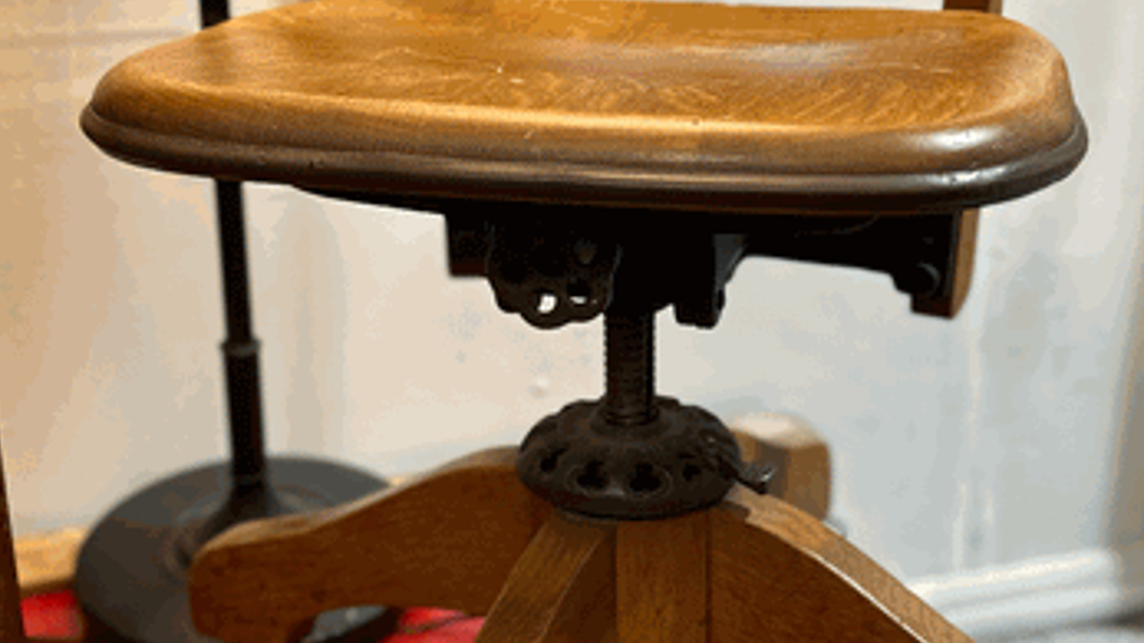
Operator: Whats the length of the wooden chair seat
Robot: Somewhere around 39.3 cm.
